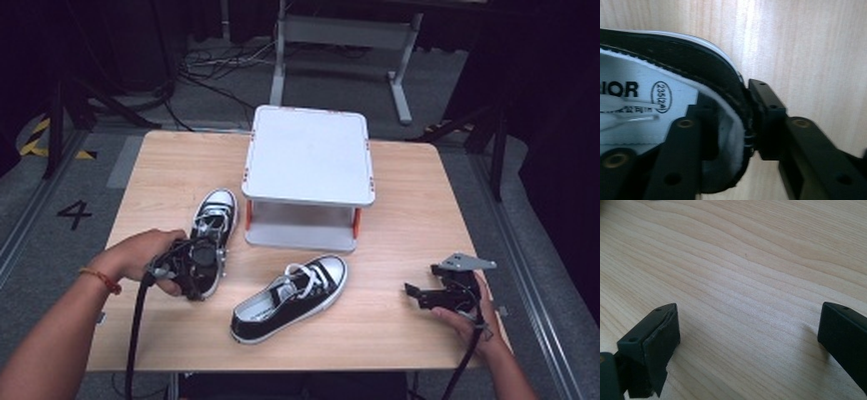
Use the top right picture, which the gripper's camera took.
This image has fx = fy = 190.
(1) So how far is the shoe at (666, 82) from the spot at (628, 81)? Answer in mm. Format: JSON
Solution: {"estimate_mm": 21}
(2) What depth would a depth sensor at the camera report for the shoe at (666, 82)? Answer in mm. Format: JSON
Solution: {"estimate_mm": 103}
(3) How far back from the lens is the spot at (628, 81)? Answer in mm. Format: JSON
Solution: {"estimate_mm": 99}
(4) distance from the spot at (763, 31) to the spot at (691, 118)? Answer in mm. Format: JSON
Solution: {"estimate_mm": 77}
